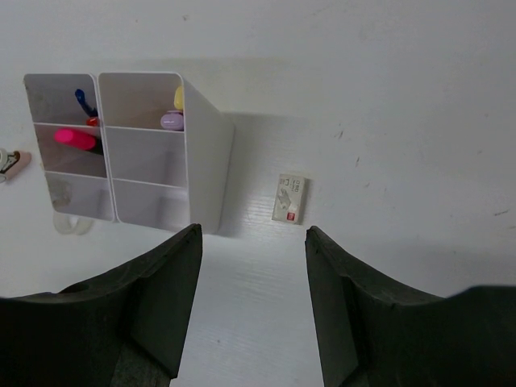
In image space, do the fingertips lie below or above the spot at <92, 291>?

Above

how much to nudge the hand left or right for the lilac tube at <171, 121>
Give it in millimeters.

81 millimeters to the left

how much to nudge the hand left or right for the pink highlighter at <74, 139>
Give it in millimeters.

201 millimeters to the left

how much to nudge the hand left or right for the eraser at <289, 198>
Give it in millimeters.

32 millimeters to the right

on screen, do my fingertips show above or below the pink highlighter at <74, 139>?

Below

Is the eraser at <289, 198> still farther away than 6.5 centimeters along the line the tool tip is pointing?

Yep

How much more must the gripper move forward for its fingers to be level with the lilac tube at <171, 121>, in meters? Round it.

0.15 meters

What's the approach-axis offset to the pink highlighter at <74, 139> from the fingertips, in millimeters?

178 millimeters

